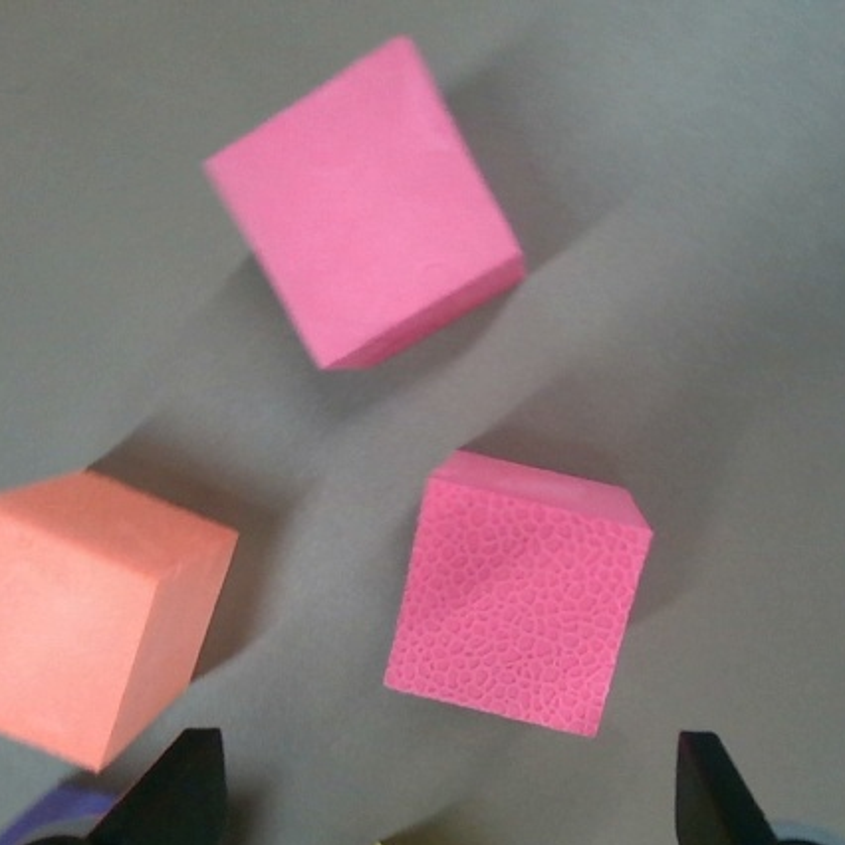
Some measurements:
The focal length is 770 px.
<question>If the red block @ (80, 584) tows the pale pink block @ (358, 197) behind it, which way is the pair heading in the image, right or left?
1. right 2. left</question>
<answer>2</answer>
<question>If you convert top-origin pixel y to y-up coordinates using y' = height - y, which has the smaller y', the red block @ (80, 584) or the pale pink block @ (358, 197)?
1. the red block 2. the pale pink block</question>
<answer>1</answer>
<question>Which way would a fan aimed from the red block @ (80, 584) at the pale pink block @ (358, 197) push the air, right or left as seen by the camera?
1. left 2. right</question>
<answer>2</answer>
